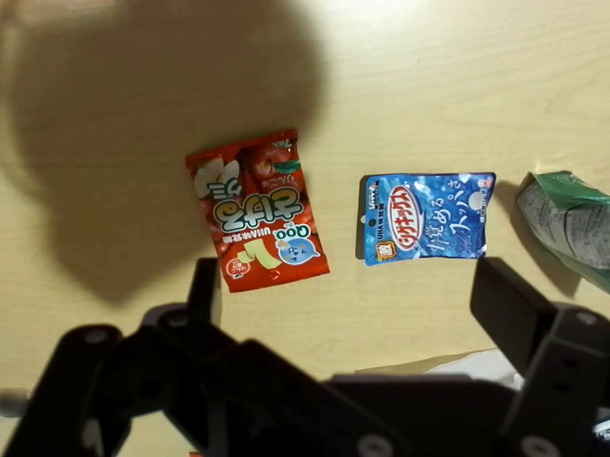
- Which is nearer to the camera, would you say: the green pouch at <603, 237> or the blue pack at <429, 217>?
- The green pouch.
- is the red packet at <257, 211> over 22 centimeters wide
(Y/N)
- N.
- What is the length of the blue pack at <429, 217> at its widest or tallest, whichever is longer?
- 11.8 centimeters.
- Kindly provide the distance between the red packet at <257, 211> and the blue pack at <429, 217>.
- 16.0 centimeters.
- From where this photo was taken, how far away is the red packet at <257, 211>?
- 41.7 centimeters.
